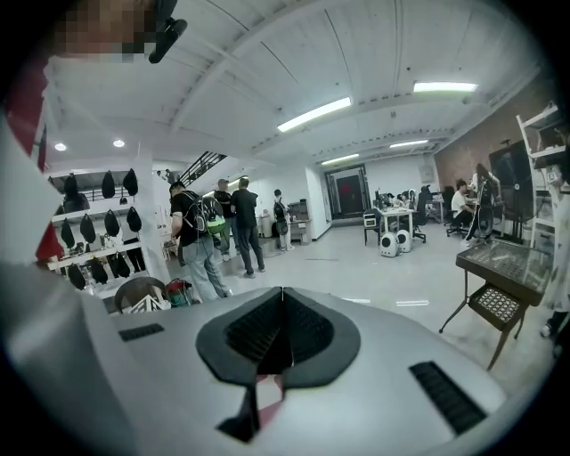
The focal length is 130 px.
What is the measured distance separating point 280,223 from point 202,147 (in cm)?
255.5

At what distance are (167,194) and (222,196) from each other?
2.192 metres

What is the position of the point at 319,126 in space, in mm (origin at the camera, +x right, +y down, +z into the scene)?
(683, -1930, 2289)

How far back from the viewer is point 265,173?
4.549 m

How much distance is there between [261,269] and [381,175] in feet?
16.645

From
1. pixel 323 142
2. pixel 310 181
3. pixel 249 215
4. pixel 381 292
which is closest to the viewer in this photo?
pixel 381 292

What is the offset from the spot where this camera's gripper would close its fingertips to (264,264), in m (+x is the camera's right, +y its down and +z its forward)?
(-0.439, 0.868, 2.762)

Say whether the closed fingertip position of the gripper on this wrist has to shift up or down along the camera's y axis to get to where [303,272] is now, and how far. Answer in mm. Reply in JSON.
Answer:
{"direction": "down", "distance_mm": 806}

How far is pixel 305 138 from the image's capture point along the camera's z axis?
10.214 feet

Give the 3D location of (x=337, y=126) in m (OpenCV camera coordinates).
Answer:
(1.235, -2.273, 2.660)

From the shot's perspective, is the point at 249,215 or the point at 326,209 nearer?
the point at 249,215

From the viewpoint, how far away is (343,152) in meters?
3.896

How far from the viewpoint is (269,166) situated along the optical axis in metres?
4.437

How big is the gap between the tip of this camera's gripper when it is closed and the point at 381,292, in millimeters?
1771

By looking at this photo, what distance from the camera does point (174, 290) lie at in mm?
1278

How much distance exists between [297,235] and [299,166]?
217.7 cm

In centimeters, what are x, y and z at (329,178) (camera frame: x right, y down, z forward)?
(189.3, -189.6, 544.2)

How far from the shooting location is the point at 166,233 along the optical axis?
315.4 cm

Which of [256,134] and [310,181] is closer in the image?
[256,134]

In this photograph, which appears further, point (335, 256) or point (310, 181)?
point (310, 181)

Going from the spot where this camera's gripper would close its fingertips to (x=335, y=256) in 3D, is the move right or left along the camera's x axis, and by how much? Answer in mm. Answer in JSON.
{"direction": "right", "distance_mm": 1048}

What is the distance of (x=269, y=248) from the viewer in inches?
143.39

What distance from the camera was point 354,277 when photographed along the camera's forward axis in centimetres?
172.6

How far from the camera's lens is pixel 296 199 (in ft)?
13.625

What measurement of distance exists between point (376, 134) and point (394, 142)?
0.738 m

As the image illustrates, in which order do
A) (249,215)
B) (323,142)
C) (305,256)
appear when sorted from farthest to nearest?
(323,142), (305,256), (249,215)

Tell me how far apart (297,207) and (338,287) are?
2.860 meters
